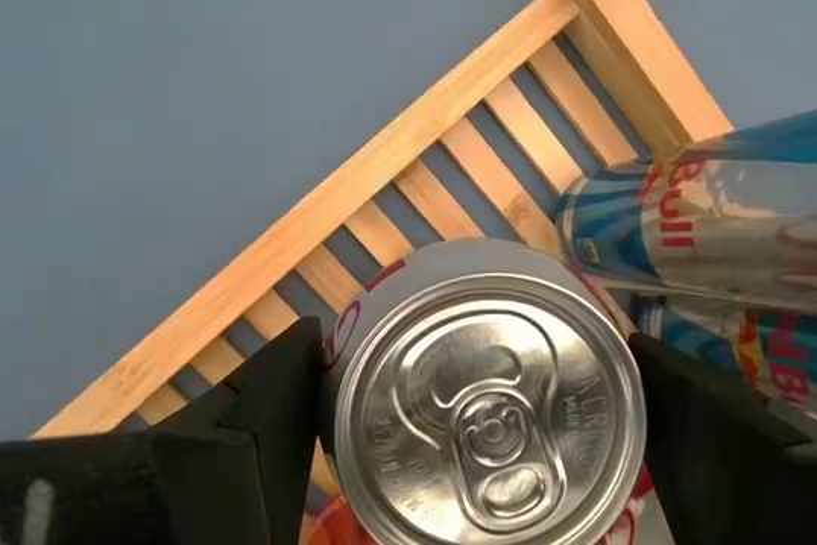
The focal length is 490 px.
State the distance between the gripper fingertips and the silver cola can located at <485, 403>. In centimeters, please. 1.0 centimeters.
